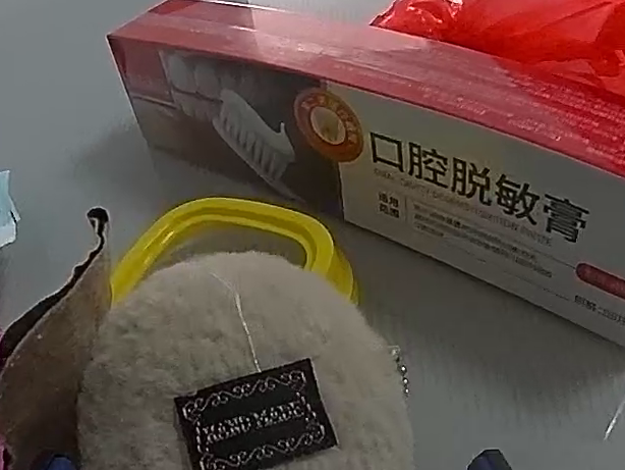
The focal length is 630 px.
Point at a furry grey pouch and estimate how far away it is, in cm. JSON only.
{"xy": [247, 435], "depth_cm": 10.5}
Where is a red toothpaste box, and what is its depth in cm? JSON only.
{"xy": [420, 160], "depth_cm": 16.1}
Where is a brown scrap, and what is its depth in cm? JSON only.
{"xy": [54, 354], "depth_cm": 10.8}
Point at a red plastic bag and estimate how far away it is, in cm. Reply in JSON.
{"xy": [604, 28], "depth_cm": 14.0}
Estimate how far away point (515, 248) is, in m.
0.157
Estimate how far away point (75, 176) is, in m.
0.257
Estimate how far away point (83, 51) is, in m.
0.350
